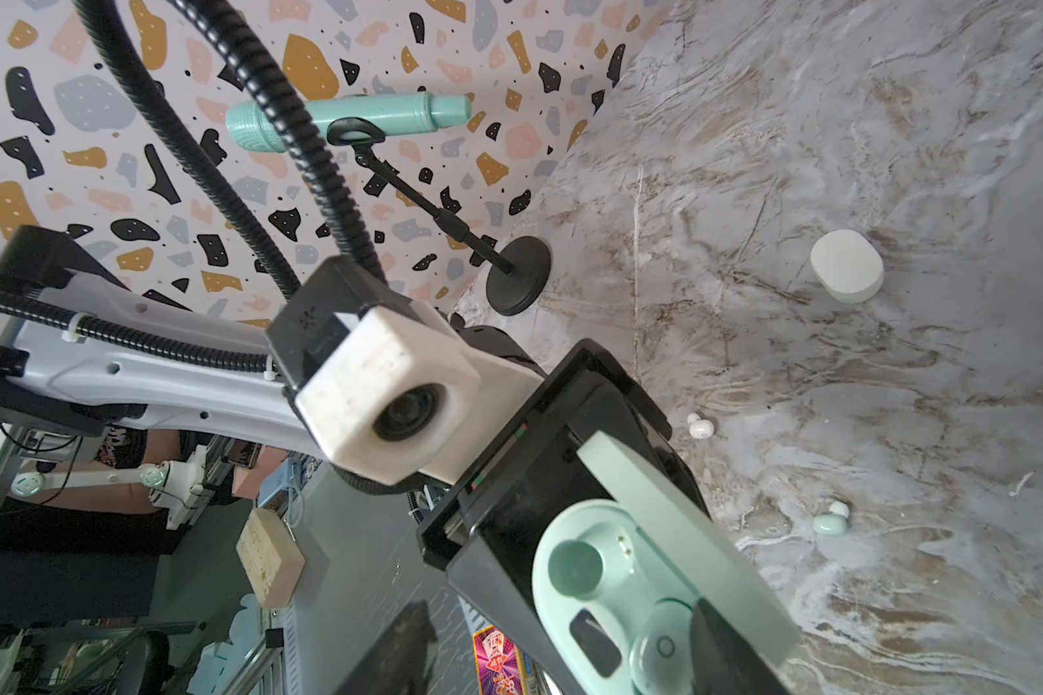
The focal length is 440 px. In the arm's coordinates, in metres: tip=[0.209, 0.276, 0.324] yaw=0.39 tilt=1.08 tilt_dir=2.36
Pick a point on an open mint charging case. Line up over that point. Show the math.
Open mint charging case: pixel (611, 600)
Where the gripper would land: (616, 622)
Error right in the image ≈ -0.001 m
Error up in the image ≈ 0.005 m
Image right, in the arm's axes = (cos(yaw), sin(yaw)) = (cos(0.39), sin(0.39)) = (0.925, 0.380)
Image up, in the arm's axes = (-sin(yaw), cos(yaw)) = (-0.380, 0.925)
Move = error right × image right + error up × image up = -0.001 × (0.925, 0.380) + 0.005 × (-0.380, 0.925) = (-0.003, 0.004) m
New position = tip + move = (0.209, 0.276) + (-0.003, 0.004) = (0.206, 0.280) m
Distance to move = √((-0.003)² + 0.004²) = 0.005 m
Already lined up (within 0.02 m)? 0.005 < 0.02, so yes
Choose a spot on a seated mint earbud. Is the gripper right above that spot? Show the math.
Seated mint earbud: pixel (661, 653)
Where the gripper would land: (616, 622)
Error right in the image ≈ 0.012 m
Error up in the image ≈ -0.006 m
Image right, in the arm's axes = (cos(yaw), sin(yaw)) = (cos(0.39), sin(0.39)) = (0.925, 0.380)
Image up, in the arm's axes = (-sin(yaw), cos(yaw)) = (-0.380, 0.925)
Move = error right × image right + error up × image up = 0.012 × (0.925, 0.380) + (-0.006) × (-0.380, 0.925) = (0.013, -0.001) m
New position = tip + move = (0.209, 0.276) + (0.013, -0.001) = (0.222, 0.275) m
Distance to move = √(0.013² + (-0.001)²) = 0.013 m
Lined up (within 0.02 m)? 0.013 < 0.02, so yes
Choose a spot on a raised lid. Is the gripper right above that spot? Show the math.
Raised lid: pixel (676, 522)
Where the gripper would land: (616, 622)
Error right in the image ≈ 0.030 m
Error up in the image ≈ 0.017 m
Image right, in the arm's axes = (cos(yaw), sin(yaw)) = (cos(0.39), sin(0.39)) = (0.925, 0.380)
Image up, in the arm's axes = (-sin(yaw), cos(yaw)) = (-0.380, 0.925)
Move = error right × image right + error up × image up = 0.030 × (0.925, 0.380) + 0.017 × (-0.380, 0.925) = (0.021, 0.027) m
New position = tip + move = (0.209, 0.276) + (0.021, 0.027) = (0.230, 0.303) m
Distance to move = √(0.021² + 0.027²) = 0.034 m
Lined up (within 0.02 m)? 0.034 ≥ 0.02, so no
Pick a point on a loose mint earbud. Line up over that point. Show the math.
Loose mint earbud: pixel (831, 522)
Where the gripper would land: (616, 622)
Error right in the image ≈ 0.031 m
Error up in the image ≈ 0.057 m
Image right, in the arm's axes = (cos(yaw), sin(yaw)) = (cos(0.39), sin(0.39)) = (0.925, 0.380)
Image up, in the arm's axes = (-sin(yaw), cos(yaw)) = (-0.380, 0.925)
Move = error right × image right + error up × image up = 0.031 × (0.925, 0.380) + 0.057 × (-0.380, 0.925) = (0.007, 0.065) m
New position = tip + move = (0.209, 0.276) + (0.007, 0.065) = (0.216, 0.341) m
Distance to move = √(0.007² + 0.065²) = 0.065 m
Already lined up (within 0.02 m)? 0.065 ≥ 0.02, so no
